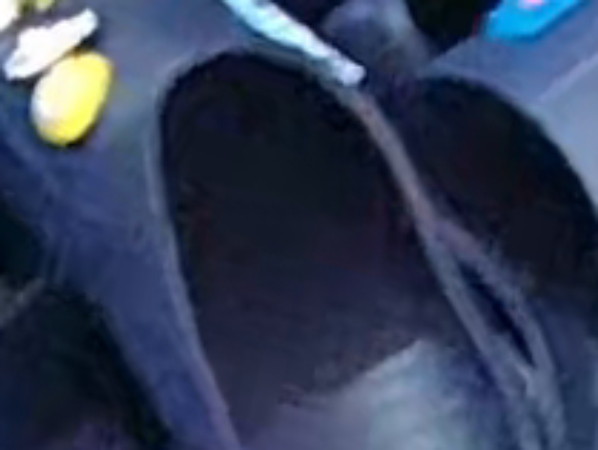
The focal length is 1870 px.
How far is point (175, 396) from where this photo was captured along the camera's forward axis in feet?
1.608

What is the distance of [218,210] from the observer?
0.483 m

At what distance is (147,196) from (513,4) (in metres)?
0.122

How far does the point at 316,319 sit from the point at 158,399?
0.047 m

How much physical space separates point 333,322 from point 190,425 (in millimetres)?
47

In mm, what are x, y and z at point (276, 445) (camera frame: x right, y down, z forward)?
(-6, 57, 483)

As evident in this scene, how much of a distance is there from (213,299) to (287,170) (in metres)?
0.039

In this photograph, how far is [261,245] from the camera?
48.9cm

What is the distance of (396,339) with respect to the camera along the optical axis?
0.501 meters

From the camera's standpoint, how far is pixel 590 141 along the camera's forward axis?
1.596 ft

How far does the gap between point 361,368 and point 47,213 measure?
95mm

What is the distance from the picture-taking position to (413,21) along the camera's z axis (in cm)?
60.7

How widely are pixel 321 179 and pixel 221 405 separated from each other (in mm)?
65

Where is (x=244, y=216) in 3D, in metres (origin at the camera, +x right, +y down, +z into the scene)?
(-0.014, -0.002, 0.487)

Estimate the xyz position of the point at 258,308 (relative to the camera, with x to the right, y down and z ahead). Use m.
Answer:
(-0.010, 0.022, 0.488)

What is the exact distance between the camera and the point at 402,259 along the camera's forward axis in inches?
19.81

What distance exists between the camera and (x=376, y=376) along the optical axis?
1.630 ft

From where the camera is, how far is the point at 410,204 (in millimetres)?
501
